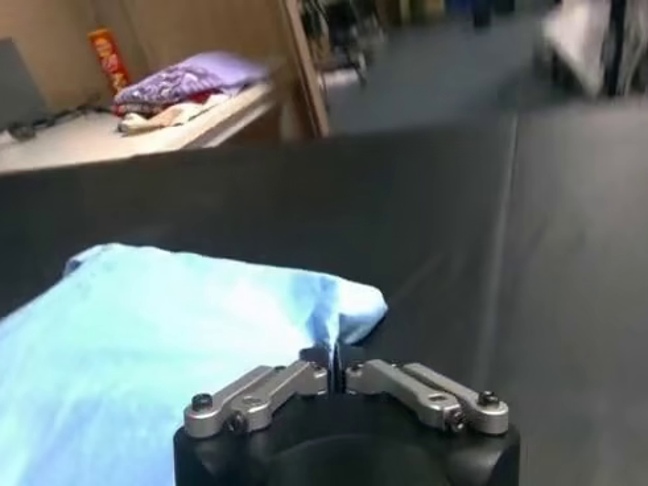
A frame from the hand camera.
How far from the camera would you say the point at <602, 244> is?
24.0 cm
Is the point at <321, 281> or the point at <318, 262> the nearer one?
the point at <321, 281>
Is the point at <601, 186> less than 60 cm out from the lens?
yes
What depth does the camera see the point at <552, 169> at?
31.5 cm
What is the distance between the camera and the point at <46, 124>?
131.9 cm
Please report the distance between the lens and the point at <271, 103>.
105.6 cm
What's the as-the-crow-flies distance from the point at <318, 262> to the point at <552, 169>?
18.0 cm
How far is the point at <46, 124> away from the point at <271, 103>?
77.8 cm
